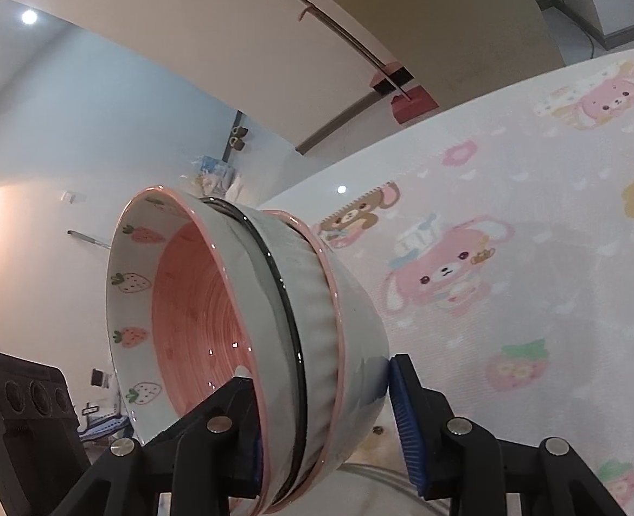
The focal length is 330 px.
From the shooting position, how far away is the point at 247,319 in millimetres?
74

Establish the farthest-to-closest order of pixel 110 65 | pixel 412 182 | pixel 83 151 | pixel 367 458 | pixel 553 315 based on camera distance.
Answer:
pixel 110 65 → pixel 83 151 → pixel 412 182 → pixel 367 458 → pixel 553 315

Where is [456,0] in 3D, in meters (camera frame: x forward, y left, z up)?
(0.691, -0.387, 0.759)

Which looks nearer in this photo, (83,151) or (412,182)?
(412,182)

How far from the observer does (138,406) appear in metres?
0.137

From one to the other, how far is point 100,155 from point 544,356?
9.786ft

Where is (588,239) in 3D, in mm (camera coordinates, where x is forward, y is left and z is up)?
(129, -138, 12)

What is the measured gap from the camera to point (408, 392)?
0.090 m

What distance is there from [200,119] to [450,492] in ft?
11.615

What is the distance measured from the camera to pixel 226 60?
4.608 feet

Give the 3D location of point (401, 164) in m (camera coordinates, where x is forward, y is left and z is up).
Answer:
(0.256, -0.067, 0.076)

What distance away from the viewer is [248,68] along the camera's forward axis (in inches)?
57.14

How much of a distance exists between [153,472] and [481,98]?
0.287 m

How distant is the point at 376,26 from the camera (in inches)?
32.36

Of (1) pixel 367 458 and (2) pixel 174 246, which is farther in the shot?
(1) pixel 367 458

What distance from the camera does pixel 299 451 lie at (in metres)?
0.080

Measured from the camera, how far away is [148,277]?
0.149 meters

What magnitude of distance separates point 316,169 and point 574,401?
1.806m

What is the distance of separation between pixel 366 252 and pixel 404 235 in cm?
3.5

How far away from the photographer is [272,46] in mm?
1329

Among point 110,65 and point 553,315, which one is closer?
point 553,315

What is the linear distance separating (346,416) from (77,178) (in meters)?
2.812

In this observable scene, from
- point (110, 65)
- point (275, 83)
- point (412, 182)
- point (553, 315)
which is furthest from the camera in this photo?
point (110, 65)
